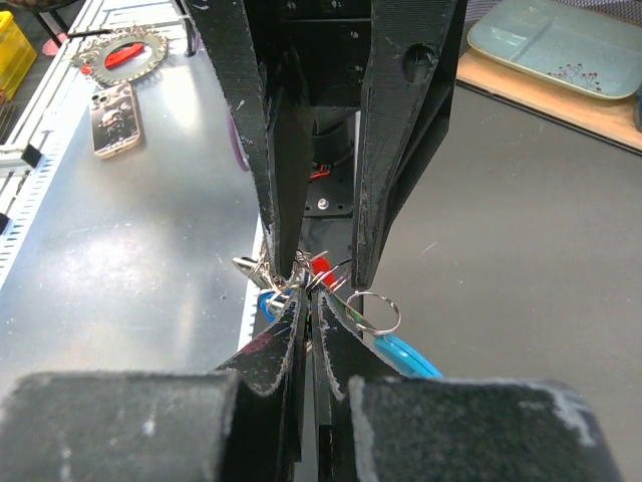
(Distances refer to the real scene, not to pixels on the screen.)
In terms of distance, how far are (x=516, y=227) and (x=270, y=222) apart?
0.37m

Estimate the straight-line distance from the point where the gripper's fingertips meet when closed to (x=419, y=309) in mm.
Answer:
281

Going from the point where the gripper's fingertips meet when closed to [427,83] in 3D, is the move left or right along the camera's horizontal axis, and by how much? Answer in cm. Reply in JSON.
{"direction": "right", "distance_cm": 3.3}

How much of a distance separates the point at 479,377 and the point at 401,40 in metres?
0.34

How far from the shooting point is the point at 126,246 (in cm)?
50.6

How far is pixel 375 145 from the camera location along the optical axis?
0.382 ft

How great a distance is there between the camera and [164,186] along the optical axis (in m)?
0.55

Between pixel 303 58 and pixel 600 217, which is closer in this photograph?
pixel 303 58

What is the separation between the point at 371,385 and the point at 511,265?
0.42m

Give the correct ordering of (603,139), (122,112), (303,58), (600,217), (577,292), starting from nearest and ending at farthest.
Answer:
(303,58) < (577,292) < (600,217) < (603,139) < (122,112)

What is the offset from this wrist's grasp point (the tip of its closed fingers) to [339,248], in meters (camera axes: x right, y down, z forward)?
(0.025, -0.015, 0.303)

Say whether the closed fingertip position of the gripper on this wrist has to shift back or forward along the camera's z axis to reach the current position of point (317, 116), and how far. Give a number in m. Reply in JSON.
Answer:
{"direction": "forward", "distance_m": 0.257}

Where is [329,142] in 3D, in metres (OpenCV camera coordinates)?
(0.010, -0.120, 0.462)

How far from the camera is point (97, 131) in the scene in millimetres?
609

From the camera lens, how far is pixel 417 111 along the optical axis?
0.11 metres

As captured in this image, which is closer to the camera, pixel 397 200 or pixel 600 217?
pixel 397 200

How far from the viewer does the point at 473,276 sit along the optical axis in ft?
1.35

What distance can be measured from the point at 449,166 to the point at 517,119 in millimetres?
113

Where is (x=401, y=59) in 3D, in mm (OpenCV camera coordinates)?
(21, -48, 101)

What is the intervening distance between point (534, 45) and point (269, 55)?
53.6 centimetres

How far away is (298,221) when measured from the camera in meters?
0.16

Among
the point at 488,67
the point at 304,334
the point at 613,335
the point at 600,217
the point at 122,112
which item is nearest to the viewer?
the point at 304,334

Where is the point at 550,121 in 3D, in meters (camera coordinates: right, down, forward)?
(0.287, -0.154, 0.487)

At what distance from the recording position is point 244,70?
0.12 metres

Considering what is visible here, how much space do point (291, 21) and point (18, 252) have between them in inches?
22.78

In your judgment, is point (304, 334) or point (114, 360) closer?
point (304, 334)

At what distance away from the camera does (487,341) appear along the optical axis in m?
0.38
